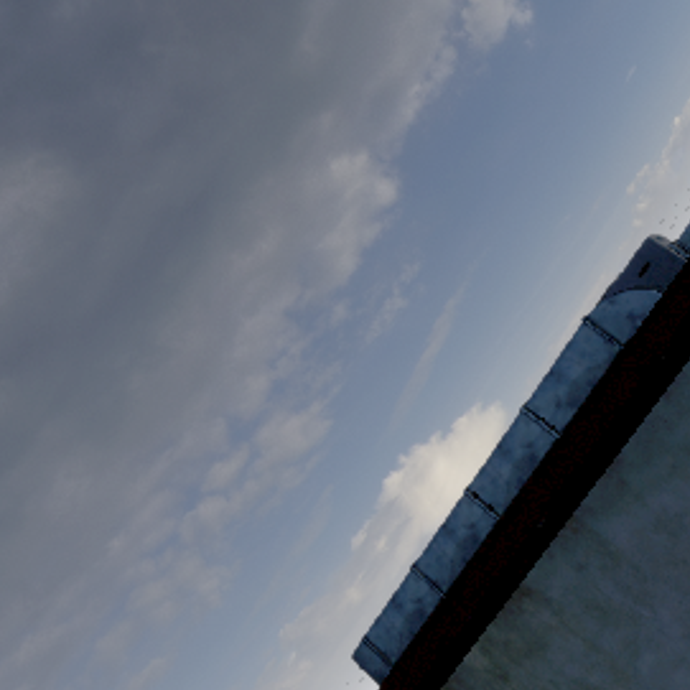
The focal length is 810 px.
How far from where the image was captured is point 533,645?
4.32m

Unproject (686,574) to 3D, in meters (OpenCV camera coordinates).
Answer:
(1.64, 1.06, 3.88)

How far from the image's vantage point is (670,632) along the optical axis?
396 centimetres

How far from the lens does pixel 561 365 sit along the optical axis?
7102mm

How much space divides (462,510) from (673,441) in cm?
417

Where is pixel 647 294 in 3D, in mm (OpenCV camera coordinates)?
(2567, -453, 6637)

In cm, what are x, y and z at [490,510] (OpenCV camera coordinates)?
(138, 148, 763)

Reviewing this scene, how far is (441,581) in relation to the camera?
8.04 metres

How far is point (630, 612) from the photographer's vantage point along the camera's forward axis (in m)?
4.04

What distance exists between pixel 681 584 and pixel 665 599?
0.11 meters

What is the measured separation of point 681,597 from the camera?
12.8ft

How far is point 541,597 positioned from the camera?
4259mm

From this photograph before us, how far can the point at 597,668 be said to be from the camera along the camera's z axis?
4.18 meters

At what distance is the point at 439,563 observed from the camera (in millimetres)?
8020

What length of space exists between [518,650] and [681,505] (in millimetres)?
1192
